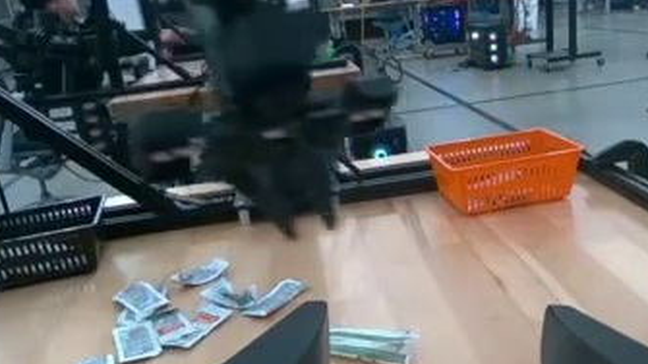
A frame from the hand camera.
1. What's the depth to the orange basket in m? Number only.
0.679
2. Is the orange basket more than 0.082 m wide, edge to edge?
yes
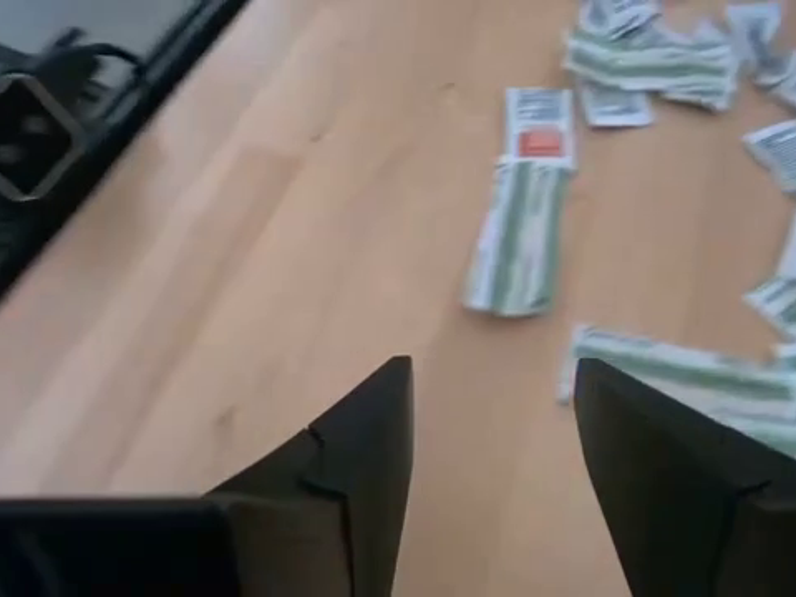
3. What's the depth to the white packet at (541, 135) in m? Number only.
0.271
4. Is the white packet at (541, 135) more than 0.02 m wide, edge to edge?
yes
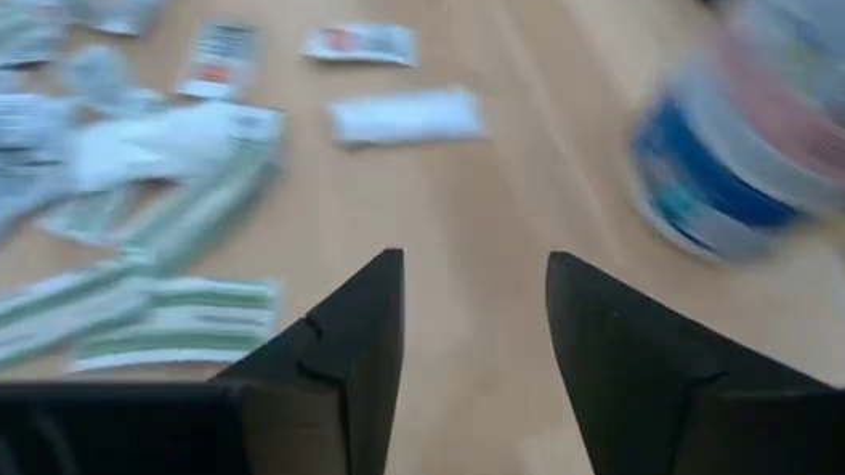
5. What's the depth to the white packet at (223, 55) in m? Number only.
0.315
